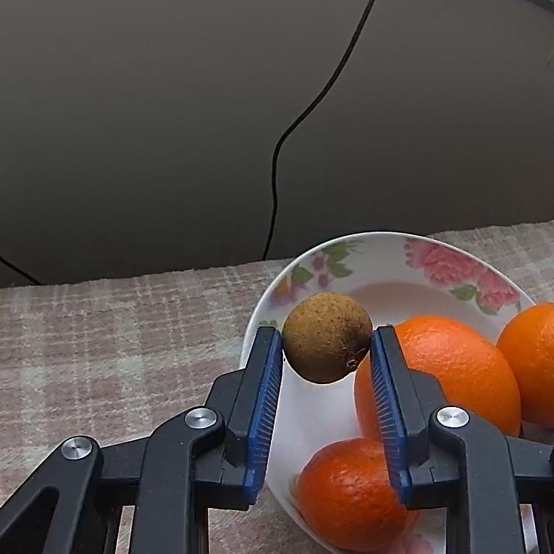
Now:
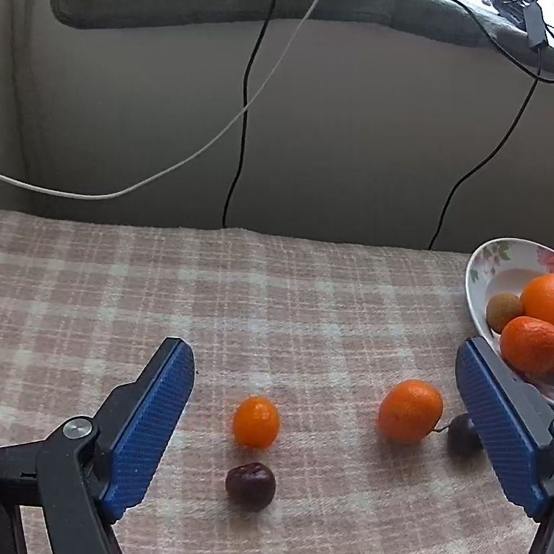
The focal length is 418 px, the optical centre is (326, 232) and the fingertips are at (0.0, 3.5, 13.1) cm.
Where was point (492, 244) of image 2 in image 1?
[319, 251]
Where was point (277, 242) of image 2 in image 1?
out of view
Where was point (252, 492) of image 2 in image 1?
out of view
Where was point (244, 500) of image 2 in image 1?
out of view
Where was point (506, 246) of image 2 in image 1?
[345, 251]
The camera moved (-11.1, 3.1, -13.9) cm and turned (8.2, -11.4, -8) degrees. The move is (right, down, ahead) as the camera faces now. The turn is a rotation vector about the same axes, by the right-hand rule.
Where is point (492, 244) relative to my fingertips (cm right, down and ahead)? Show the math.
In image 1: (319, 251)
Lens distortion: too large to triangulate
Depth ≈ 33.6 cm
Right of the camera ≈ 14.1 cm
Down from the camera ≈ 1.0 cm
From the fingertips = (right, down, depth) - fingertips = (14.1, 1.0, 33.6) - (0.0, 3.5, 13.1) = (14.1, -2.5, 20.5) cm
Between the fingers? no
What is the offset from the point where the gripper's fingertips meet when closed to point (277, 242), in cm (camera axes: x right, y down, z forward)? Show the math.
In image 1: out of view, so can't triangulate
Depth ≈ 32.5 cm
Right of the camera = (x - centre x) × depth / focal length = (277 - 326) × 32.5 / 418 = -3.8 cm
Down from the camera = (y - centre y) × depth / focal length = (242 - 232) × 32.5 / 418 = 0.8 cm
From the fingertips = (right, down, depth) - fingertips = (-3.8, 0.8, 32.5) - (0.0, 3.5, 13.1) = (-3.8, -2.7, 19.4) cm
Between the fingers? no
